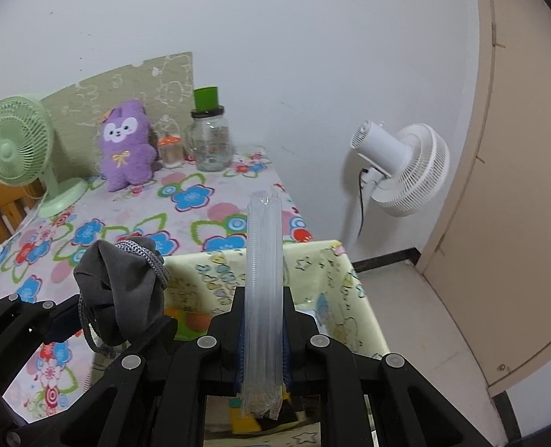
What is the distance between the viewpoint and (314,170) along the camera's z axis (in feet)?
2.484

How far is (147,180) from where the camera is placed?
495 mm

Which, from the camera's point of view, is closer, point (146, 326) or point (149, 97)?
point (146, 326)

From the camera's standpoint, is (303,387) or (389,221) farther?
(389,221)

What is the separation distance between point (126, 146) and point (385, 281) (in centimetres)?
125.3

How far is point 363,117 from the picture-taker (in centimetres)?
67.6

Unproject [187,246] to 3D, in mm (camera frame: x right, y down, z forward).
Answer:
(-128, 33, 337)

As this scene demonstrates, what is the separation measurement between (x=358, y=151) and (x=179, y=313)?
56.5 centimetres

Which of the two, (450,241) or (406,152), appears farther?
(450,241)

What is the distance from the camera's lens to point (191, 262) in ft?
0.618

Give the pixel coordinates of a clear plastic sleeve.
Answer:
[263,278]

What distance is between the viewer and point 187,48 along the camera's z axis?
45.2 cm

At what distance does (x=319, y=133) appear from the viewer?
2.244ft

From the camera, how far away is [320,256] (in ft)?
0.690

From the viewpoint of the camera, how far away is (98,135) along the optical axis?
503mm

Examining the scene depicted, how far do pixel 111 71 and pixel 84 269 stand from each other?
24.37 inches

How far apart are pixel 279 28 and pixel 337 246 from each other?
580 mm

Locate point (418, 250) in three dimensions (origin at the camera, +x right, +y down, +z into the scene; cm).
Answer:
(80.5, 14.2, 120.1)
